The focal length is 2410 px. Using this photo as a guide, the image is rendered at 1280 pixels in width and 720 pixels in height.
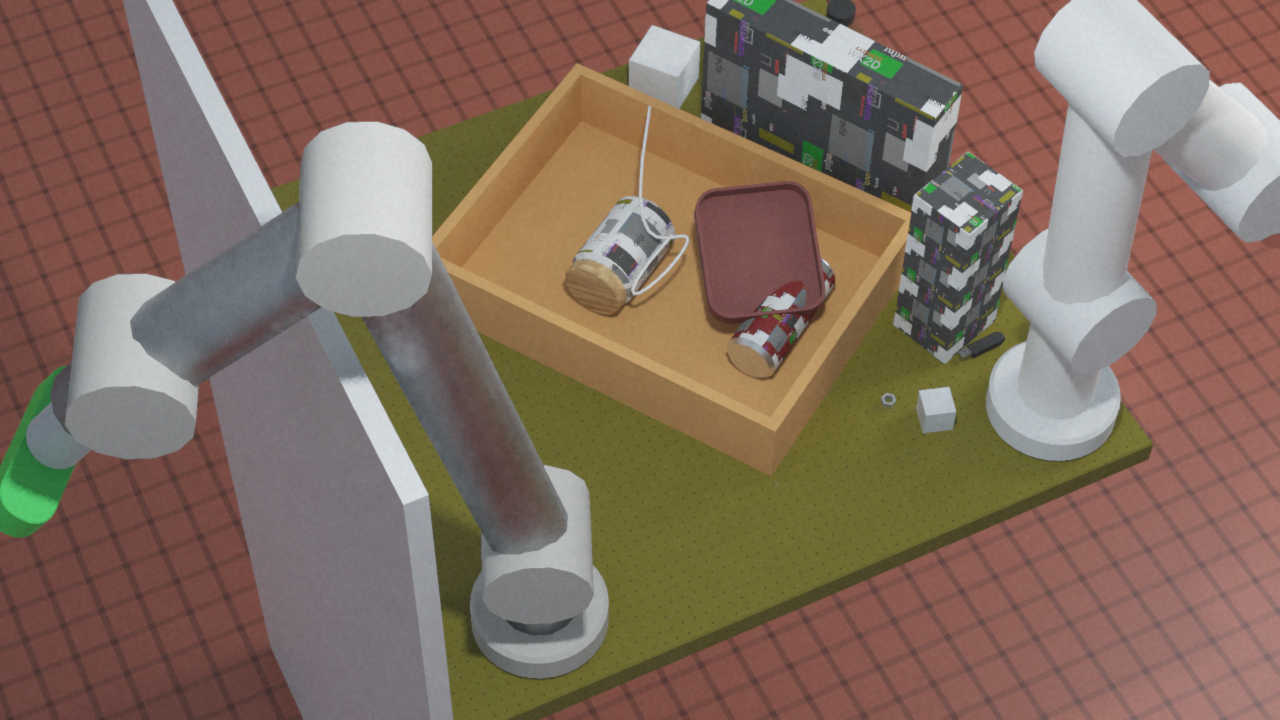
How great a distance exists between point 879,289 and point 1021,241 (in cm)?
131.5

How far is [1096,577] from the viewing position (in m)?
3.271

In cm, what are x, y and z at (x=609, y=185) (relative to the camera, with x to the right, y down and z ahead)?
(-3.2, -18.1, 249.3)

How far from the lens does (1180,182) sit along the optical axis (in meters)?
3.689

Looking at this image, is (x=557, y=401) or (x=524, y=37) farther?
(x=524, y=37)

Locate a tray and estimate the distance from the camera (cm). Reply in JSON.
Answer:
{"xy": [757, 248], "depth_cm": 236.2}

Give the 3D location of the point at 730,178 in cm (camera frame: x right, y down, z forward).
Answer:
(9.3, -18.7, 247.9)

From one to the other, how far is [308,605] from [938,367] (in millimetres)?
738

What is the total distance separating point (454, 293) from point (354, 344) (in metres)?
0.597

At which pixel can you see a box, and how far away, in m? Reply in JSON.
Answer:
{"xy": [827, 97], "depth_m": 2.373}

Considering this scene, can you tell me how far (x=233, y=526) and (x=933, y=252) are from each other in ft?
4.506

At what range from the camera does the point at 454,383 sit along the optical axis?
183.1 centimetres

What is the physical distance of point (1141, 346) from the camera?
350.3 cm

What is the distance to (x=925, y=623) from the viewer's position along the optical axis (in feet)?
10.583

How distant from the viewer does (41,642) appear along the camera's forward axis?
319.4 cm

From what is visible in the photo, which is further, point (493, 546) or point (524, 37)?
point (524, 37)

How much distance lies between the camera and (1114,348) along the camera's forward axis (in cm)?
218.5

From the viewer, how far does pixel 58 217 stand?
11.890 ft

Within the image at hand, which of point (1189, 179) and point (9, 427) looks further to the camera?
point (9, 427)
